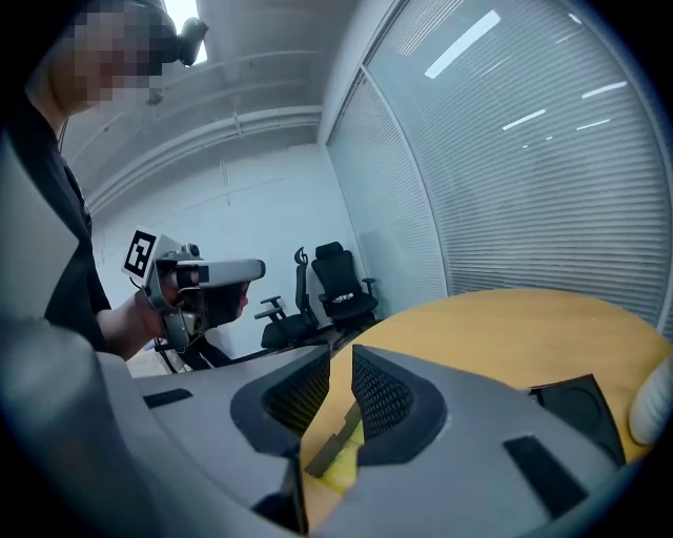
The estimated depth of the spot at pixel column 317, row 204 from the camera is 6.3 feet.
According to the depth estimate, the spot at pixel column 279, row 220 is 6.0 feet from the camera.
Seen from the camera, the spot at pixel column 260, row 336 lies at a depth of 5.9 feet.
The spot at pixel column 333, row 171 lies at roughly 5.9 feet from the camera.
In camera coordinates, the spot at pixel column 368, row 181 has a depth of 4.2 feet.
